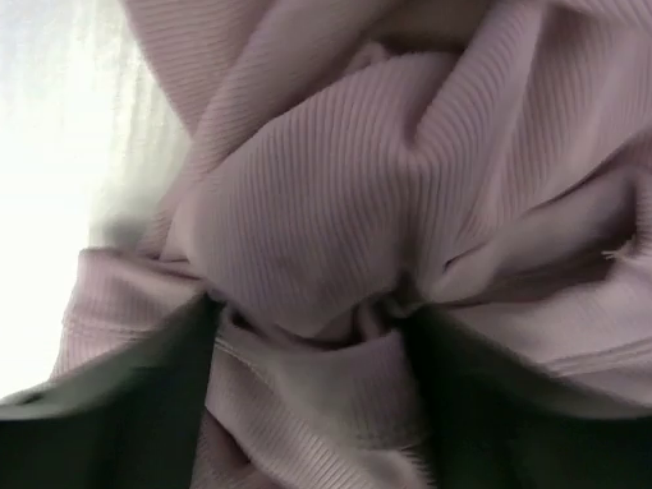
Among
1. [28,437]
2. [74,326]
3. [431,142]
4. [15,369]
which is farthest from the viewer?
[15,369]

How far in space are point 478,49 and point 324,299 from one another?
0.192 feet

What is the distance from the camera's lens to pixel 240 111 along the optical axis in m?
0.109

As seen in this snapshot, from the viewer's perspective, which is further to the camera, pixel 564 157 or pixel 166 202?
pixel 166 202

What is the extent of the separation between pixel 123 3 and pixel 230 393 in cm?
9.6

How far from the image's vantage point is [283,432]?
127 mm

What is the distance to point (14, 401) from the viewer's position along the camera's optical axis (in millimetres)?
75

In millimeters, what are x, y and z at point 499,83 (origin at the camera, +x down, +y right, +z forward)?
(-30, 32, 93)

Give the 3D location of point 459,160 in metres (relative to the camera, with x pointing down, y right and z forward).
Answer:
(-0.016, 0.026, 0.096)

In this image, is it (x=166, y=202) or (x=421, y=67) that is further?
(x=166, y=202)

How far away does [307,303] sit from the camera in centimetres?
11.0

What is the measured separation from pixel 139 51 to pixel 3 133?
47 mm

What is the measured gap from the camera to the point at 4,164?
0.445 ft

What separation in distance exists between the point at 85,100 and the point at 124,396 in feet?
0.272

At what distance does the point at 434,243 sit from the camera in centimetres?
10.4

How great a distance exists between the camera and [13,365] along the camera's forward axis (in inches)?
7.05

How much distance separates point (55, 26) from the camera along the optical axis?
11.6cm

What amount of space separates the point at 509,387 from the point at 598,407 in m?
0.016

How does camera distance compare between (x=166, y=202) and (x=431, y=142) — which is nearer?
(x=431, y=142)

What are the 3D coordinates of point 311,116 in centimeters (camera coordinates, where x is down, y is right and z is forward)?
(-2.5, -0.3, 9.8)

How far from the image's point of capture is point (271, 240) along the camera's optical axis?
10.6 cm

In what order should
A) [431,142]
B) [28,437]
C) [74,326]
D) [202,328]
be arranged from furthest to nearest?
[74,326]
[202,328]
[431,142]
[28,437]
